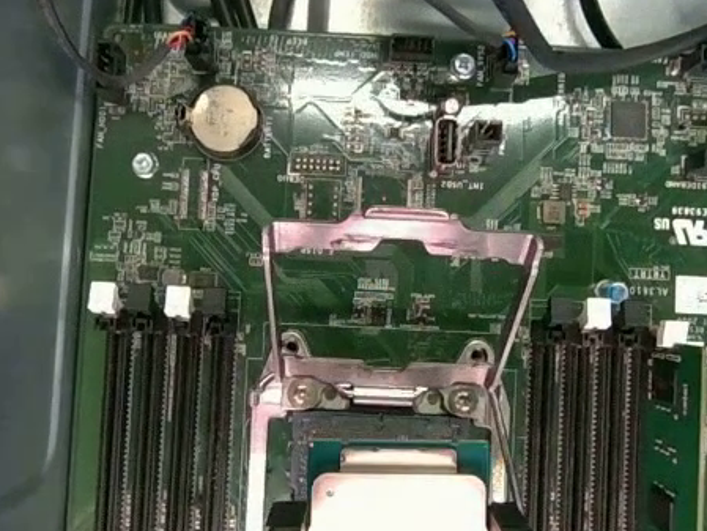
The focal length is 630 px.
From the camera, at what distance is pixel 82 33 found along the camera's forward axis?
0.596 ft

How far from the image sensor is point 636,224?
7.45 inches

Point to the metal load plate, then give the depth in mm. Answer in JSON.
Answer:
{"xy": [403, 227], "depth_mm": 133}

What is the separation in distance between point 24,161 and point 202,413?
3.28 inches

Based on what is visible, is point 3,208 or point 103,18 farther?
point 103,18

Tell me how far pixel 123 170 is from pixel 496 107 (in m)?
0.115

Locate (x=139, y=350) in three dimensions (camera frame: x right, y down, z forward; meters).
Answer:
(-0.062, 0.025, 0.181)

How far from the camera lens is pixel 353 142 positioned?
0.622 feet

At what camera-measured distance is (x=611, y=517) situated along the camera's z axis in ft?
0.594

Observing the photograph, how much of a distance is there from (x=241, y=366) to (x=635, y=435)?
4.62 inches

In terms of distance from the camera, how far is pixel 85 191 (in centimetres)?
18.8

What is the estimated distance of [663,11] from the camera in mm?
206

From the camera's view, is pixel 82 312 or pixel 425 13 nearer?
pixel 82 312

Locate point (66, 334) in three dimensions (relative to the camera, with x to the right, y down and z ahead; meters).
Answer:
(-0.082, 0.020, 0.180)

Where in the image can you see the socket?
(380, 435)

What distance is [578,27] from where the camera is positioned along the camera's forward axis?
0.673ft

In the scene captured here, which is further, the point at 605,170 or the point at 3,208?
the point at 605,170

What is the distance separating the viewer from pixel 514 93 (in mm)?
191

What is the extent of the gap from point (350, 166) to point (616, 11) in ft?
0.347
